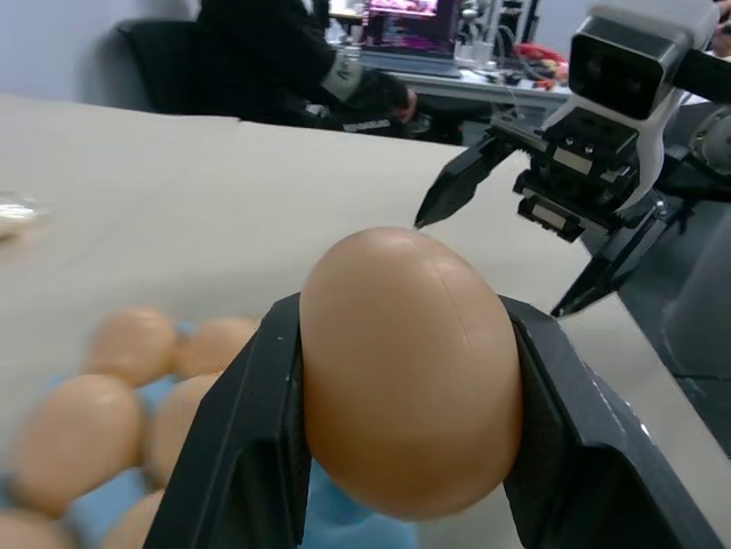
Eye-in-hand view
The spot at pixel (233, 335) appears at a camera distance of 20.9 cm.
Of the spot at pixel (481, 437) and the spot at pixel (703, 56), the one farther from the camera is the spot at pixel (703, 56).
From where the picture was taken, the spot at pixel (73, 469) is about 15.1 cm away.
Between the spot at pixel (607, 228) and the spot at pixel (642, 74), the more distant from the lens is the spot at pixel (607, 228).
